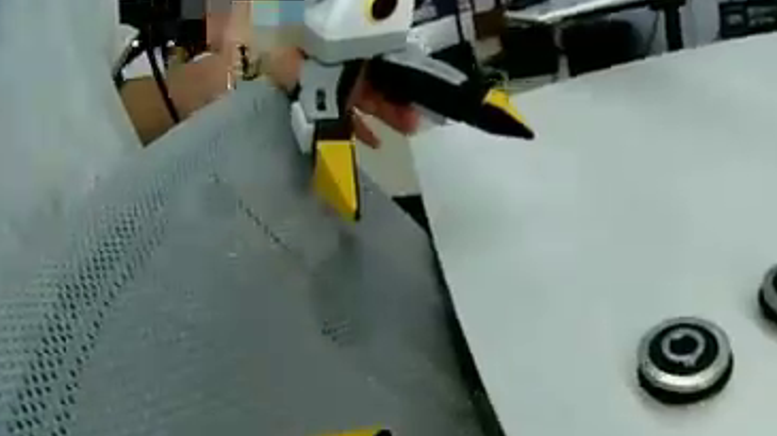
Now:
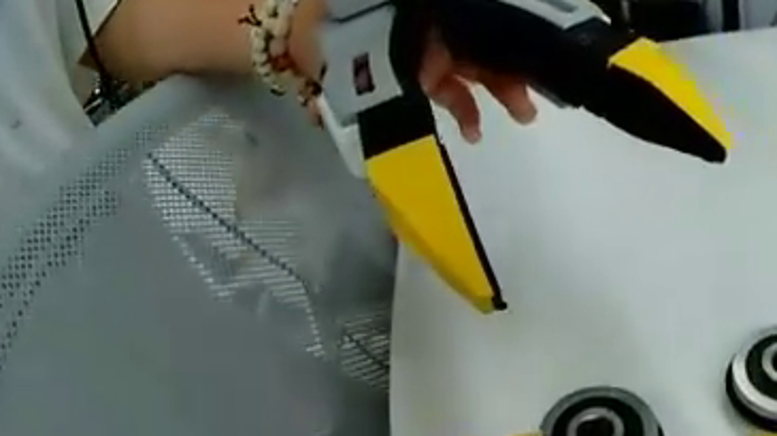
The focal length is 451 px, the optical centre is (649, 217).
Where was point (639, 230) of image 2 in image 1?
[655, 214]
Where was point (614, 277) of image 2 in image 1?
[647, 249]
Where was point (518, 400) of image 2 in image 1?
[601, 346]
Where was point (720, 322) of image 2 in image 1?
[740, 268]
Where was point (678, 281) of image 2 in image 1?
[698, 245]
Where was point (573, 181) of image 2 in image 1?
[585, 185]
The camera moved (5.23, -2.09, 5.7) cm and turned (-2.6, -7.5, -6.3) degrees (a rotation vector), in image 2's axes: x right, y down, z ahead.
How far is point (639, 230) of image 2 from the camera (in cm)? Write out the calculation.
In image 1: (655, 214)
Lens distortion: small
Without the rotation = (655, 214) rotated by (2.6, 7.5, 6.3) degrees = (716, 197)
Shift in x = 716 − 639 = 77 px
Pixels from centre = 716 − 649 = 67 px
Depth = (focal length × move right − pixels from centre × move ahead) ÷ shift = (451 × 5.23 − 67 × 5.7) ÷ 77 = (2358.73 − 381.9) ÷ 77 = 1976.83 ÷ 77 = 25.7 cm
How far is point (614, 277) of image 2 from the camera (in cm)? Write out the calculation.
In image 1: (647, 249)
Lens distortion: small
Without the rotation = (647, 249) rotated by (2.6, 7.5, 6.3) degrees = (704, 232)
Shift in x = 704 − 614 = 90 px
Pixels from centre = 704 − 649 = 55 px
Depth = (focal length × move right − pixels from centre × move ahead) ÷ shift = (451 × 5.23 − 55 × 5.7) ÷ 90 = (2358.73 − 313.5) ÷ 90 = 2045.23 ÷ 90 = 22.7 cm
